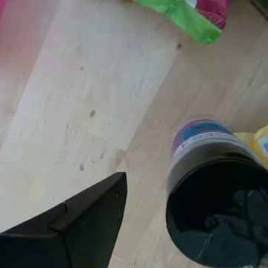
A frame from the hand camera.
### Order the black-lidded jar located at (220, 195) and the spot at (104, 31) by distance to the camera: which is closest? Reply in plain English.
That would be the black-lidded jar located at (220, 195).

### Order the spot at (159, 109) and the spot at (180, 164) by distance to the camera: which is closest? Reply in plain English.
That would be the spot at (180, 164).

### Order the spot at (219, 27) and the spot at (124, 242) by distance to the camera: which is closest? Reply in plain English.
That would be the spot at (219, 27).

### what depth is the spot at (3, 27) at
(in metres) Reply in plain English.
0.198 m, roughly.

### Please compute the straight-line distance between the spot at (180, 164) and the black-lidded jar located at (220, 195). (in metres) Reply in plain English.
0.023 m

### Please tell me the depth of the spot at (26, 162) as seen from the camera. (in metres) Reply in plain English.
The camera is 0.218 m from the spot at (26, 162).

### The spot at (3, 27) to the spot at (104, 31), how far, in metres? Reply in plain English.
It's about 0.076 m.

